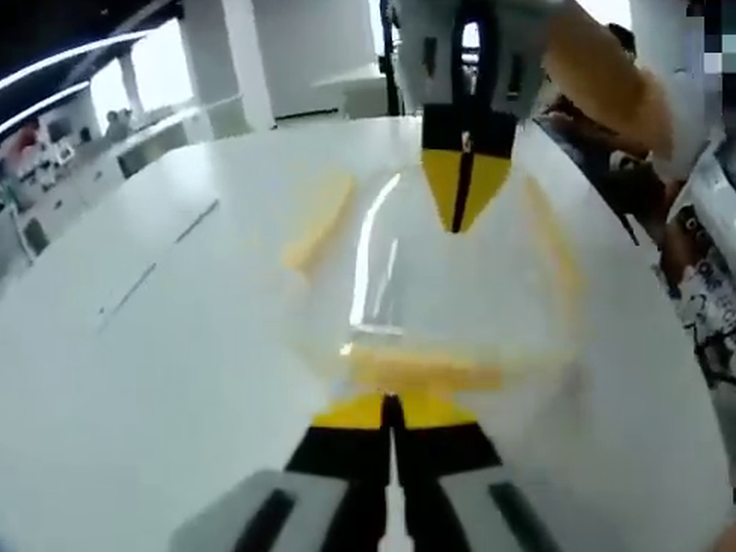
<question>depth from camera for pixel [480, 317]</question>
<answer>around 19.3cm</answer>
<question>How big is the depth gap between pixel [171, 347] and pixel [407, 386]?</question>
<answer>around 3.2cm</answer>
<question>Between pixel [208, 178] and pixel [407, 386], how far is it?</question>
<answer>around 42.7cm</answer>
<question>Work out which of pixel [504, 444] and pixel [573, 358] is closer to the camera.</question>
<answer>pixel [504, 444]</answer>
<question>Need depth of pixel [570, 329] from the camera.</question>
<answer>around 17.3cm</answer>
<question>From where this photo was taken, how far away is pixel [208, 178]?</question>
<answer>around 42.8cm</answer>
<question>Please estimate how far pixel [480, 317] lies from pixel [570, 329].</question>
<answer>around 6.2cm</answer>
